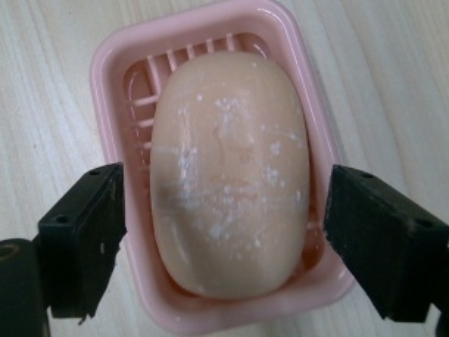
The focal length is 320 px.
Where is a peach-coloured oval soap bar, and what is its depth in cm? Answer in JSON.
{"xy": [230, 150], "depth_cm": 10.5}
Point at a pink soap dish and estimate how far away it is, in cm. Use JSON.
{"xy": [245, 24], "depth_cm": 12.4}
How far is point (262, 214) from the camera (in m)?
0.10
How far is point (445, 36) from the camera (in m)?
0.15
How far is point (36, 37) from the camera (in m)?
0.17
